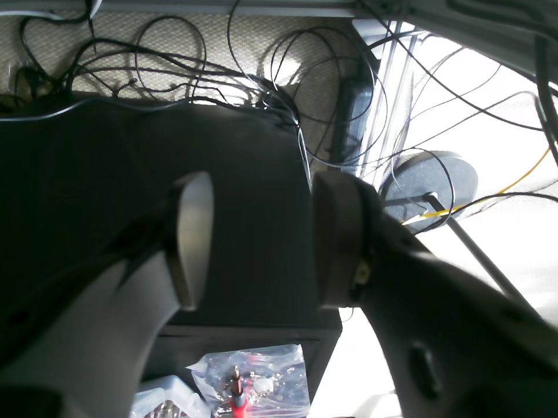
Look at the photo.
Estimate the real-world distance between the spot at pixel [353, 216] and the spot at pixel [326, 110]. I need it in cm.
Roughly 35.3cm.
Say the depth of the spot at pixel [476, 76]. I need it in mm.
Roughly 410mm.
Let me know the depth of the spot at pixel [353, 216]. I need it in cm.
Roughly 8.3cm.
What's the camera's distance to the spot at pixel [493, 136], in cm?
Roughly 45.9cm.
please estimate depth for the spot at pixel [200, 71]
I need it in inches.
Roughly 14.7in.
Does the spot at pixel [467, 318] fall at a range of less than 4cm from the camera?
No.
